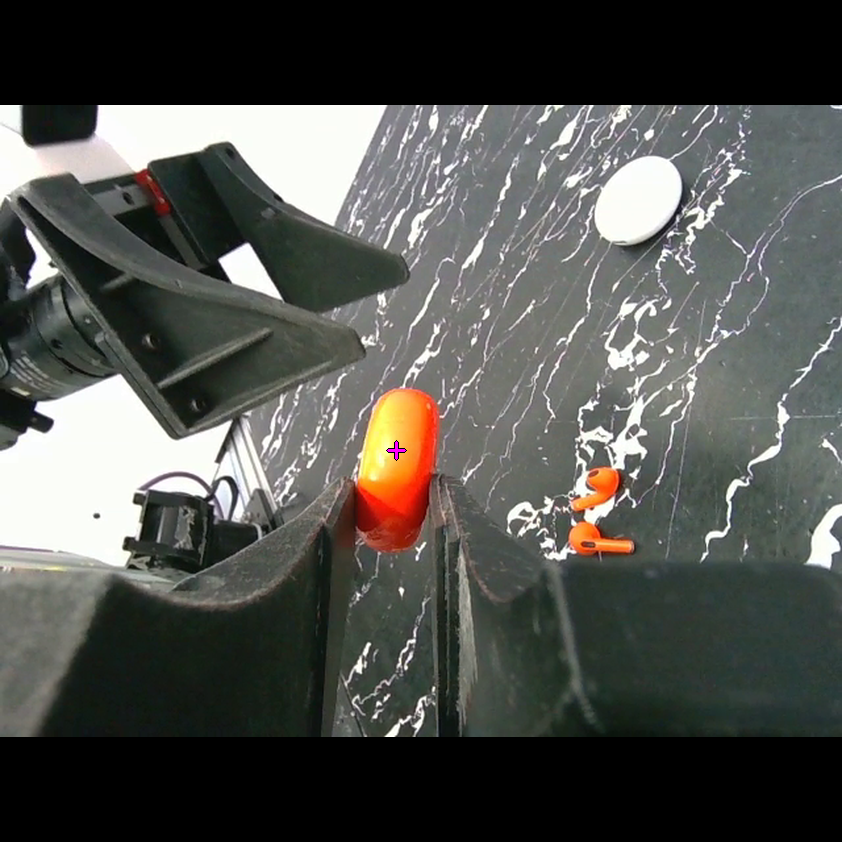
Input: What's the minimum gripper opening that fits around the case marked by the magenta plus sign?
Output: 1.9 cm
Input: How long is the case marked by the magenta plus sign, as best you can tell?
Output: 4.6 cm
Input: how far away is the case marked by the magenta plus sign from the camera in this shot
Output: 13.6 cm
